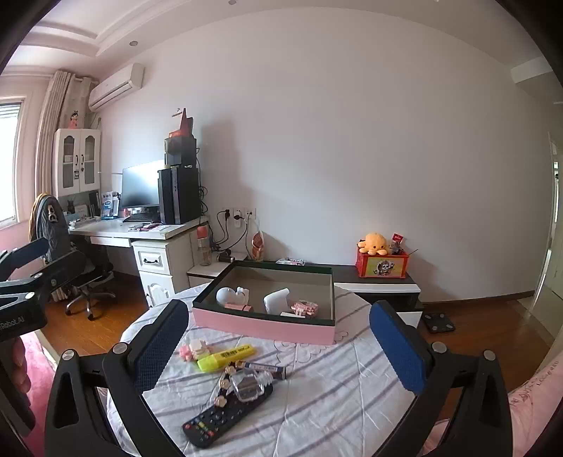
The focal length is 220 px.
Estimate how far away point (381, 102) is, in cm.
115.7
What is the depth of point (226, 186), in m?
1.510
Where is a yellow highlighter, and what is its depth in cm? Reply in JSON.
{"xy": [215, 360], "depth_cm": 30.3}
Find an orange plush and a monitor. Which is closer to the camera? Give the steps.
Orange plush: pixel (374, 245), depth ≈ 123.8 cm
Monitor: pixel (139, 184), depth ≈ 146.7 cm
Comparison: 123.8 < 146.7
Closer: orange plush
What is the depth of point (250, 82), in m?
1.277
